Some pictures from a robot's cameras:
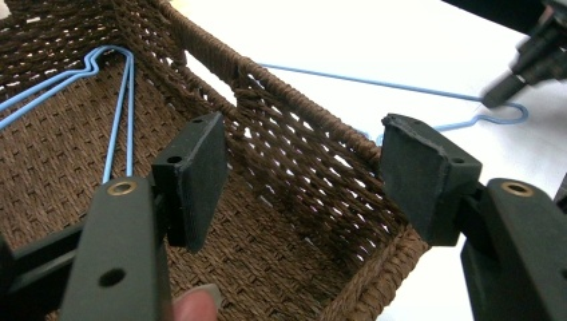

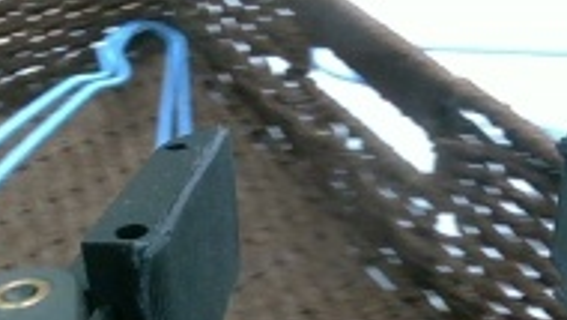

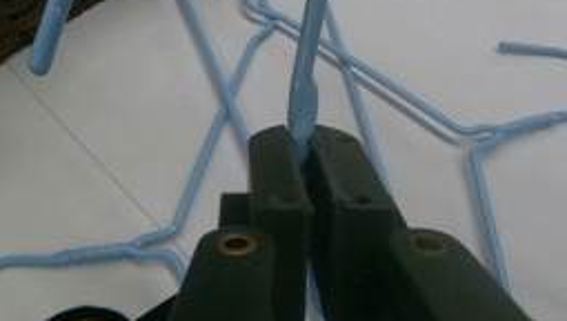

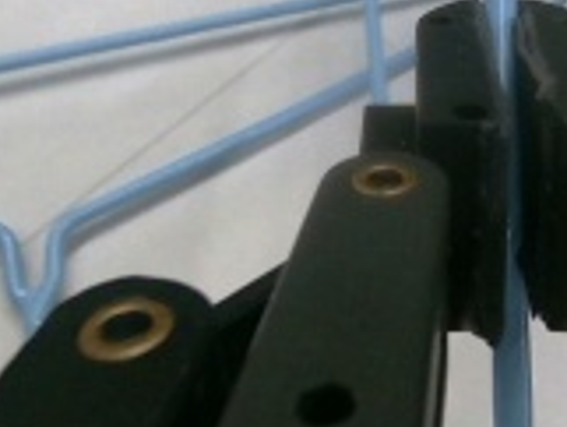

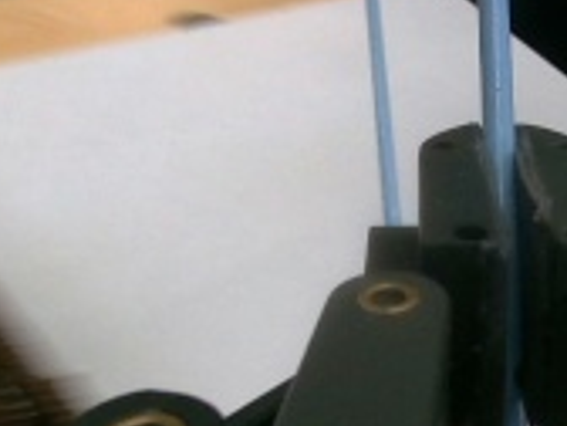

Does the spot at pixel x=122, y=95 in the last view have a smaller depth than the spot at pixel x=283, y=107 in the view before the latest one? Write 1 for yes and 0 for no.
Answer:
0
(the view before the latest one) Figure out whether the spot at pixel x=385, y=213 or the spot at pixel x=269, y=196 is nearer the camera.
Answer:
spot at pixel x=385, y=213
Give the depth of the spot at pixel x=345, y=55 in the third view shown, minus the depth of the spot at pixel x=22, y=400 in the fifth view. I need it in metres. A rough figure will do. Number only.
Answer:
0.05
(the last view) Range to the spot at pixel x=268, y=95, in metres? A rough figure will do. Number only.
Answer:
0.52
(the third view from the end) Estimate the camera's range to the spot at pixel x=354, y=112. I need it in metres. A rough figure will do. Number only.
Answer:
0.26
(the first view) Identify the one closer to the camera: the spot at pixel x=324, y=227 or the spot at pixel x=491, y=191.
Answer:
spot at pixel x=491, y=191
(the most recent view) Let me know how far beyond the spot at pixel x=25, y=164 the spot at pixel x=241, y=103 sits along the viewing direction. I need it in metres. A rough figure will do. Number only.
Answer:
0.08
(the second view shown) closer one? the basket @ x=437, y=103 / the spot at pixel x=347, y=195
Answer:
basket @ x=437, y=103
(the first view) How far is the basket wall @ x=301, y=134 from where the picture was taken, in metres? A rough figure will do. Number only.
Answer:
0.18
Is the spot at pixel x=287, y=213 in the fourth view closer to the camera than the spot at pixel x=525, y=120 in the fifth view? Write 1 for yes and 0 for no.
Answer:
1
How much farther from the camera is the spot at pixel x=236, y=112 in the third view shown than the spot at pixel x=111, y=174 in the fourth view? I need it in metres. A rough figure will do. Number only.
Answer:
0.04
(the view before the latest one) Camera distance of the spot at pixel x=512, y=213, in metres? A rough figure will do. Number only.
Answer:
0.10
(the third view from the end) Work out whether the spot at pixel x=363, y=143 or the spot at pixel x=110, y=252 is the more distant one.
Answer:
spot at pixel x=363, y=143
